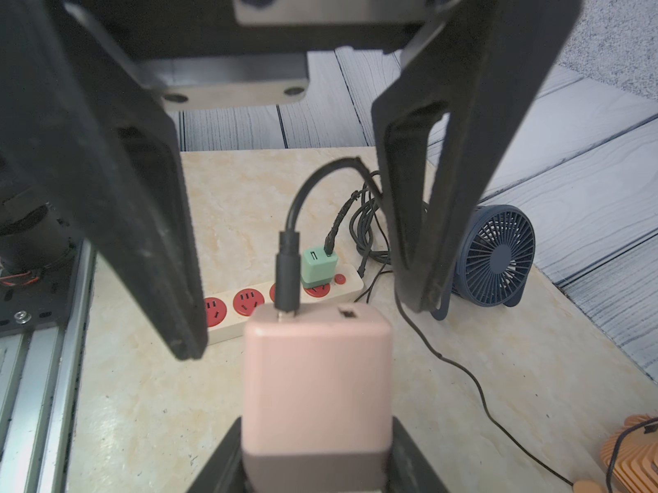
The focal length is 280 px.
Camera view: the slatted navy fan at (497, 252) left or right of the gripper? right
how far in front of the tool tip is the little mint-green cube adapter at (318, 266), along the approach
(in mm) around 233 millimeters
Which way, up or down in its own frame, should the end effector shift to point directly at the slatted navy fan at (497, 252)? down
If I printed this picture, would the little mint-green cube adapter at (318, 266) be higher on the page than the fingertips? yes
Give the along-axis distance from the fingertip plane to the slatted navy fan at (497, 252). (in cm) around 25.7 centimeters
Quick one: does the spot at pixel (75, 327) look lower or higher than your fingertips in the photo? higher
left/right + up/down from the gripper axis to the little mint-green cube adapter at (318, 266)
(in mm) left by 3 millimeters, down by 64 millimeters
